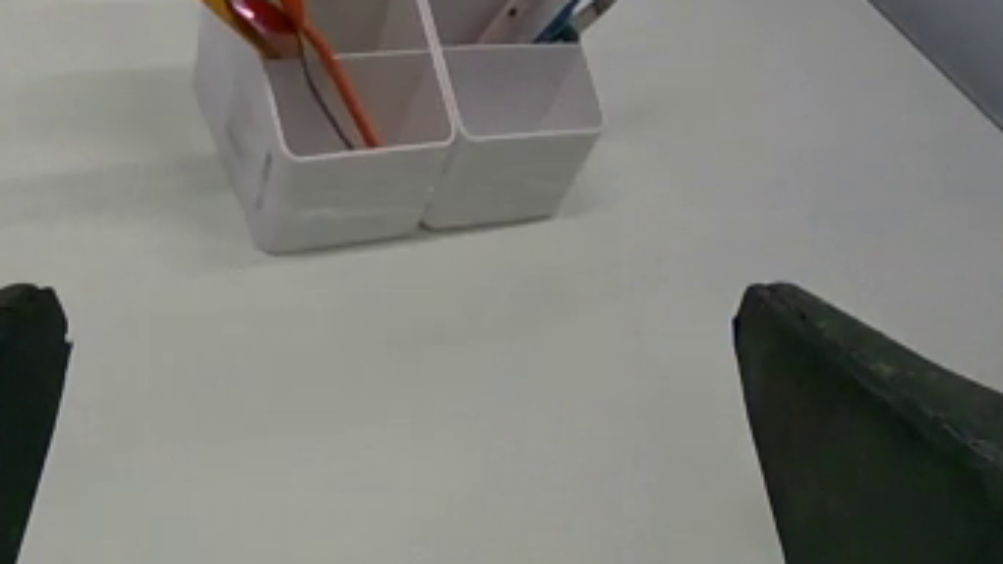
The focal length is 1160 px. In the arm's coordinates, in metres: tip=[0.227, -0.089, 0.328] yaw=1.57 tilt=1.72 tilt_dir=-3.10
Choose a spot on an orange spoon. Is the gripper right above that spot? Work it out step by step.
Orange spoon: at (364, 131)
Spot straight below the gripper: below the image
Gap right in the image: about 0.040 m
Gap up in the image: about 0.347 m
Image right, in the arm's axes = (cos(yaw), sin(yaw)) = (cos(1.57), sin(1.57)) = (0.001, 1.000)
Image up, in the arm's axes = (-sin(yaw), cos(yaw)) = (-1.000, 0.001)
Move = gap right * image right + gap up * image up = 0.040 * (0.001, 1.000) + 0.347 * (-1.000, 0.001) = (-0.347, 0.040) m
New position = tip + move = (0.227, -0.089) + (-0.347, 0.040) = (-0.120, -0.049) m
Length of the move = sqrt((-0.347)^2 + 0.040^2) = 0.349 m
Lined up (within 0.02 m)? 0.349 >= 0.02, so no
